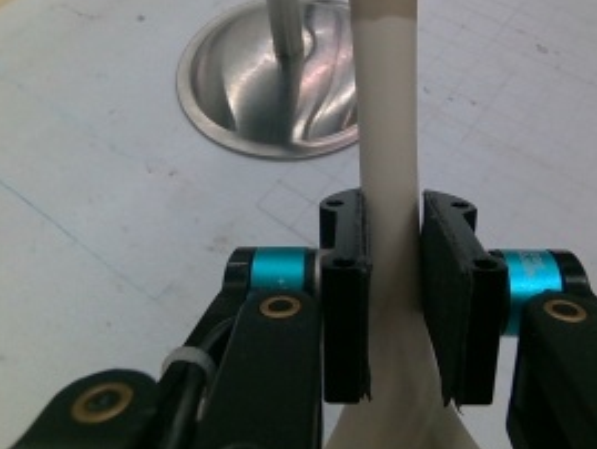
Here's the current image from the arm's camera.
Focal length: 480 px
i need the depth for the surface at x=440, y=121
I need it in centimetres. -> about 28.7 centimetres
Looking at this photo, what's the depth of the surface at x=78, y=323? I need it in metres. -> about 0.245 metres
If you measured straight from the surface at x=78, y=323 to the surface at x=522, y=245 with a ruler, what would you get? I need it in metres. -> about 0.226 metres
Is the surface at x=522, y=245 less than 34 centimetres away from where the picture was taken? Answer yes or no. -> yes
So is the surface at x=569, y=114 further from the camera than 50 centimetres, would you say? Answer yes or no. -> no
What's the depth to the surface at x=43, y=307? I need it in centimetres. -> about 25.1 centimetres
